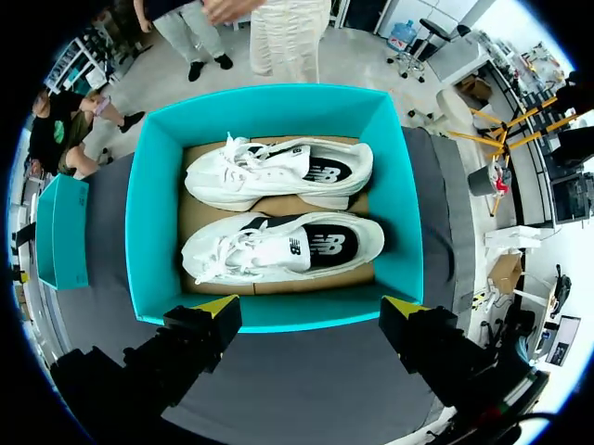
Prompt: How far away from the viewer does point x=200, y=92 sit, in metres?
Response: Somewhere near 0.988 m.

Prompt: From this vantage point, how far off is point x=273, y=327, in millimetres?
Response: Close to 179 mm.

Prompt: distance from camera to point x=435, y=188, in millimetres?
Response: 372 mm.

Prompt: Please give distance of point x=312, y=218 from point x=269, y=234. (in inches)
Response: I'd say 2.2 in.

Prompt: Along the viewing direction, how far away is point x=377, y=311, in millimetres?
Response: It's roughly 193 mm from the lens.

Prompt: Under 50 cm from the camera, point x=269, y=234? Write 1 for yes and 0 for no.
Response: 1

